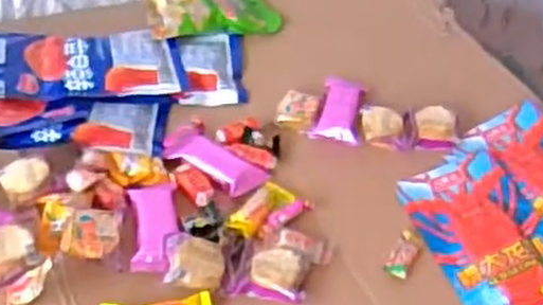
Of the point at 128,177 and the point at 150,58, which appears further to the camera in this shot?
the point at 150,58

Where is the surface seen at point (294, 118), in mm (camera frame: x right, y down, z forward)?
(23, -34, 767)

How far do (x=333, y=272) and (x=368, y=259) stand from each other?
0.033 meters

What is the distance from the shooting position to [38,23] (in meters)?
0.912

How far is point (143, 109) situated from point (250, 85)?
11.8 centimetres

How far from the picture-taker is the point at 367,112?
2.504 ft

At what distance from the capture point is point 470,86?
0.844m

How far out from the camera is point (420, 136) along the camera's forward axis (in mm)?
751

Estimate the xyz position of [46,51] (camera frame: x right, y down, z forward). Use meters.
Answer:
(-0.228, -0.103, 0.799)

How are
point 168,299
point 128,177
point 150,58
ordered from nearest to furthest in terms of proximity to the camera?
point 168,299
point 128,177
point 150,58

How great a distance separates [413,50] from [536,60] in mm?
533

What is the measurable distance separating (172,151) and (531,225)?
330mm

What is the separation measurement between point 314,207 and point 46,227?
9.07 inches

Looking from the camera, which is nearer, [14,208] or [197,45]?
[14,208]

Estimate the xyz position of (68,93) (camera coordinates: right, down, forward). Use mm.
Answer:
(-197, -58, 769)

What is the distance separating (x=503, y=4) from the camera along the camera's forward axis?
3.960 ft

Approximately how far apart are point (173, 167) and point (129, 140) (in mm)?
49

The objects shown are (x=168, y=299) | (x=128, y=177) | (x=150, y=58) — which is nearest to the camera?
(x=168, y=299)

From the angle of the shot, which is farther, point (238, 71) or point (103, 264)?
point (238, 71)

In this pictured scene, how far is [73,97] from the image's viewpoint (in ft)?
2.526

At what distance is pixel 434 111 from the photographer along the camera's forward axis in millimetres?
753

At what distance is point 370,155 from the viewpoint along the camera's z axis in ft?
2.436

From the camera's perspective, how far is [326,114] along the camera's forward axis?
76.5 cm
